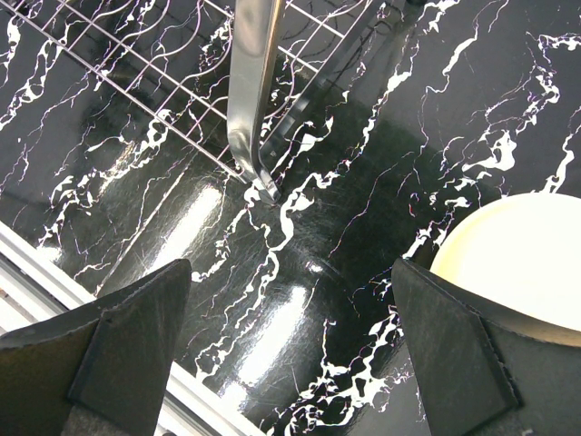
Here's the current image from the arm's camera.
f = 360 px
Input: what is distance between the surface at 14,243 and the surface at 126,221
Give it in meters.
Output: 0.129 meters
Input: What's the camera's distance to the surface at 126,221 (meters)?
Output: 0.369 meters
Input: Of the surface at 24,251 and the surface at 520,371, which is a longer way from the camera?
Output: The surface at 24,251
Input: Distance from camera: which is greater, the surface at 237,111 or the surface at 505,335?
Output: The surface at 237,111
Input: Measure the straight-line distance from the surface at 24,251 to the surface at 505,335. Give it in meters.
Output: 0.451 meters
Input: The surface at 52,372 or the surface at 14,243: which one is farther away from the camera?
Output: The surface at 14,243
